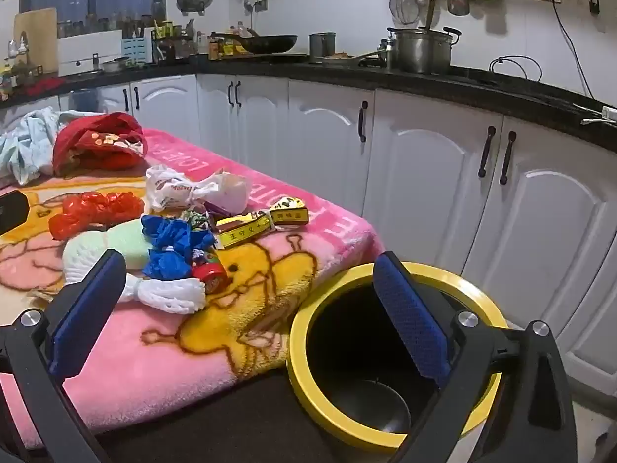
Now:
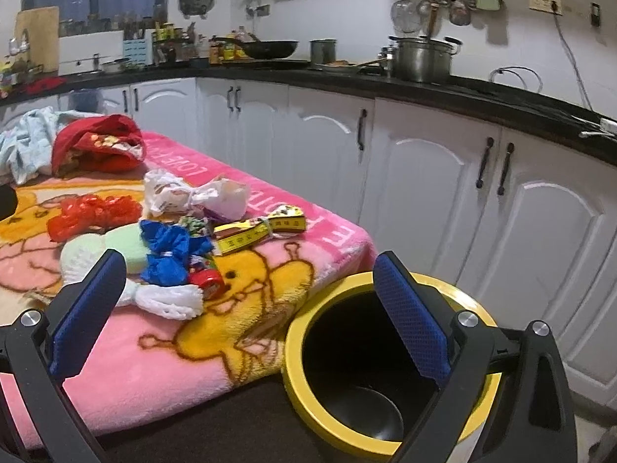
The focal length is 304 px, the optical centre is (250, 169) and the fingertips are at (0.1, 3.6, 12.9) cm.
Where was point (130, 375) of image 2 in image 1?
[133, 371]
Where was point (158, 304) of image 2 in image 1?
[160, 299]
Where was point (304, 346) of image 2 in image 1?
[308, 339]
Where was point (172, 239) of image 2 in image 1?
[173, 234]
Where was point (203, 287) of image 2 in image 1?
[205, 281]
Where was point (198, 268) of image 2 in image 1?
[200, 262]
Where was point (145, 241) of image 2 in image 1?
[146, 236]
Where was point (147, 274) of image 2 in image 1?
[149, 269]
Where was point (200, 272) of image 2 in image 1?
[202, 266]
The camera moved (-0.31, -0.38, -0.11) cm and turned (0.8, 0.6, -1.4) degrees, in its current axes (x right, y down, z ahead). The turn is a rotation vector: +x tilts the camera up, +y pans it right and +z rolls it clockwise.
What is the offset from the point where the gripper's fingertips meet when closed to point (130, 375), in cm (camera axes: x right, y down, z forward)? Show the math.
In image 1: (133, 371)
Lens distortion: too large to triangulate
Depth ≈ 19.1 cm
Right of the camera ≈ -9.8 cm
Down from the camera ≈ 16.8 cm
From the fingertips = (right, down, depth) - fingertips = (-9.8, 16.8, 19.1) - (0.1, 3.6, 12.9) = (-9.9, 13.2, 6.2) cm
If I closed now, would that point be between the fingertips? no
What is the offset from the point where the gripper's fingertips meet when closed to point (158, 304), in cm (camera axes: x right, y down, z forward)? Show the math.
In image 1: (160, 299)
Lens distortion: too large to triangulate
Depth ≈ 24.1 cm
Right of the camera ≈ -8.1 cm
Down from the camera ≈ 11.9 cm
From the fingertips = (right, down, depth) - fingertips = (-8.1, 11.9, 24.1) - (0.1, 3.6, 12.9) = (-8.2, 8.3, 11.2) cm
If I closed now, would that point be between the fingertips? no
